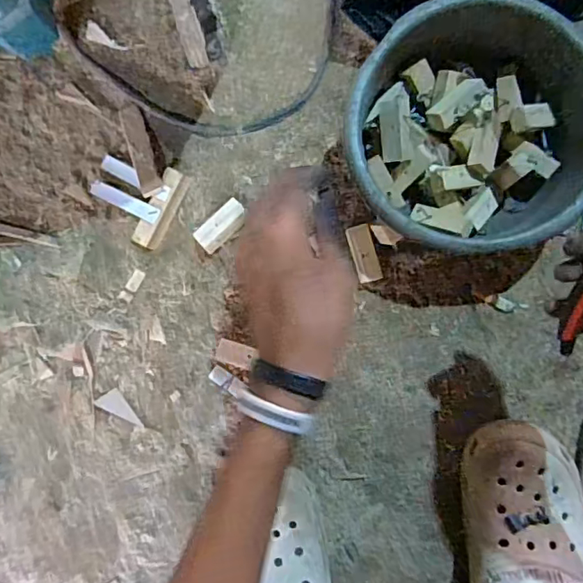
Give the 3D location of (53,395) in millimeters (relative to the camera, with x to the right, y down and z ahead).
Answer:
(-226, 99, 517)

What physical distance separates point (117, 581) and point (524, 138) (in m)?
0.551

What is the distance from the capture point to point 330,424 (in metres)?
0.500

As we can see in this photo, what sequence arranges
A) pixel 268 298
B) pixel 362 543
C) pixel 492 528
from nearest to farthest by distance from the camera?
pixel 268 298, pixel 492 528, pixel 362 543

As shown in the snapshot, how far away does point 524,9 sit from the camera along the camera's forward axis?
0.444m

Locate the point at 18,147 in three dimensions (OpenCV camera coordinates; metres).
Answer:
(-0.264, -0.139, 0.526)

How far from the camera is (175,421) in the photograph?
0.511 meters

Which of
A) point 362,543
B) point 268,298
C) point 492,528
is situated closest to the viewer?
point 268,298

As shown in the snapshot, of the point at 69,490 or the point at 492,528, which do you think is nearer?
the point at 492,528

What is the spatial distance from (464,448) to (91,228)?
1.313ft

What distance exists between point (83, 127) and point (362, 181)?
28.1cm

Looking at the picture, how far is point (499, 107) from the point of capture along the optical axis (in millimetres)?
492

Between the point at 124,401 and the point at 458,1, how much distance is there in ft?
1.480

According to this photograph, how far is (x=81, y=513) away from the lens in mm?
509

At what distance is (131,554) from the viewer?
0.505 metres

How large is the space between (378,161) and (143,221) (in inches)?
8.66

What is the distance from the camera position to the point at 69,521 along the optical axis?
508 millimetres

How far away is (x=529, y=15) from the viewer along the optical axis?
44.6 cm

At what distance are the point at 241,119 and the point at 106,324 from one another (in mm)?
232

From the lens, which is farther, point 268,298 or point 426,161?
point 426,161

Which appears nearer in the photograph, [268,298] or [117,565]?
[268,298]

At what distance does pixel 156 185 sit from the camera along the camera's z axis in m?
0.492

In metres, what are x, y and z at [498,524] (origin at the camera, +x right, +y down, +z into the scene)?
(0.168, 0.189, 0.443)
